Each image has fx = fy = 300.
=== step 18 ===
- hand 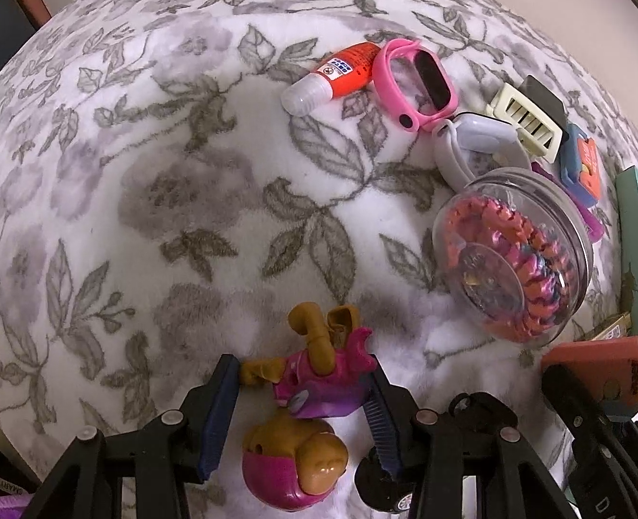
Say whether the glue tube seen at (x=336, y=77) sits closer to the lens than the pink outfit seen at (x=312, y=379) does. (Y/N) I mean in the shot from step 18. N
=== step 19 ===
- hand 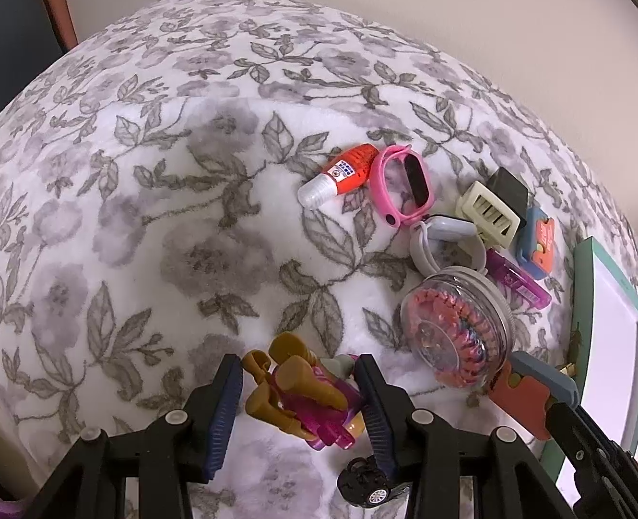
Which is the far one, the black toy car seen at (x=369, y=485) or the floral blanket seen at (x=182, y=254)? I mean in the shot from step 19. It would be the floral blanket.
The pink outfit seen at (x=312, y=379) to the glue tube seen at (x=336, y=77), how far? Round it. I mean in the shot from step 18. About 6 inches, straight-line.
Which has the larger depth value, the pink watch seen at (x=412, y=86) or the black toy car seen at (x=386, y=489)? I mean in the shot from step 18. The pink watch is further away.
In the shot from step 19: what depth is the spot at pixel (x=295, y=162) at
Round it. I'd say 9 inches.
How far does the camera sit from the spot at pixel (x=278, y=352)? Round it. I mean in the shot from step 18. It's about 5 inches away.
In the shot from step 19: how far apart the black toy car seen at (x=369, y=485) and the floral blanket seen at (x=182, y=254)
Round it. About 7 inches, straight-line.
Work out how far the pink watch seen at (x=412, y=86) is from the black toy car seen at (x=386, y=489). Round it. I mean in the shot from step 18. 9 inches
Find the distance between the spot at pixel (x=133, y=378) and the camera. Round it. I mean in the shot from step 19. The camera is 6 inches from the spot at pixel (x=133, y=378).
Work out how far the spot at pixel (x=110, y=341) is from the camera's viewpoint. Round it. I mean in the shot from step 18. I'd estimate 5 inches.
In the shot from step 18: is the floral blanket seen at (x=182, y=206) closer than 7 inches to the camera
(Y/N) Y
